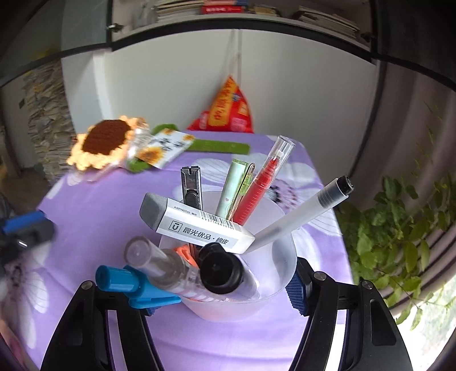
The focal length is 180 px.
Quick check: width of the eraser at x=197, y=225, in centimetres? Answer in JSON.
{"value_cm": 1.7}
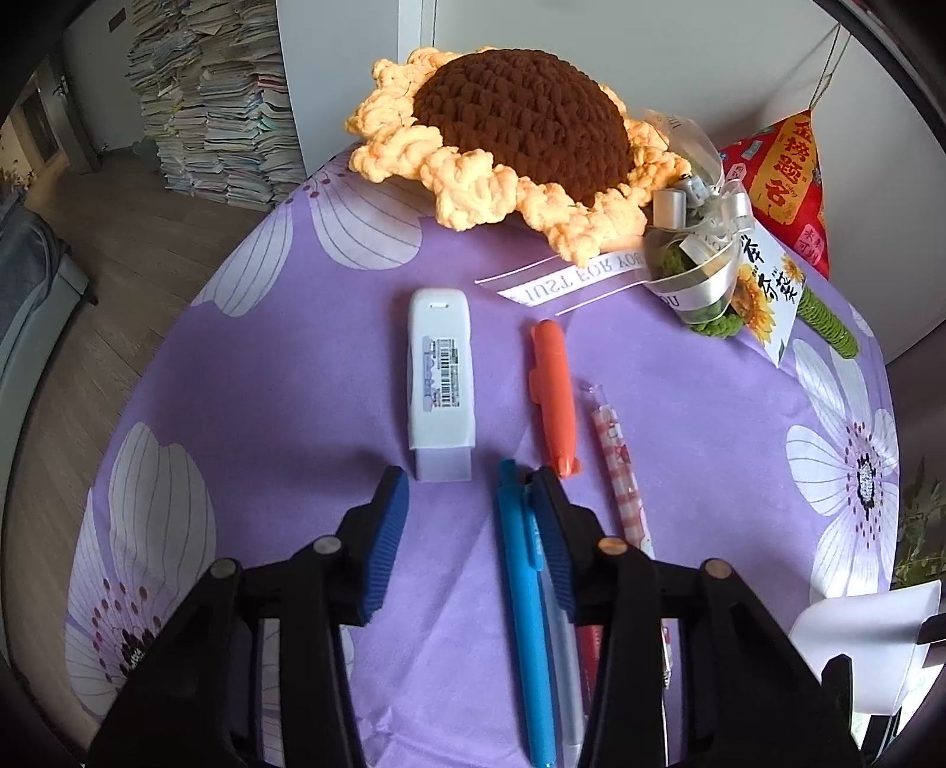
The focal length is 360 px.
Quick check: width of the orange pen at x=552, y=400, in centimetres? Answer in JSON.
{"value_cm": 1.7}
